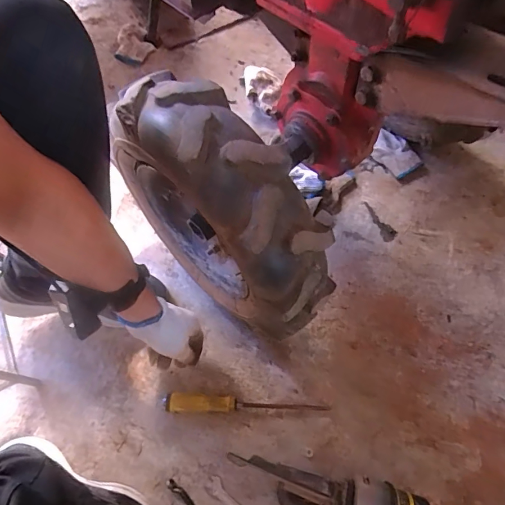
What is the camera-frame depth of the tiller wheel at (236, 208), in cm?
55.1
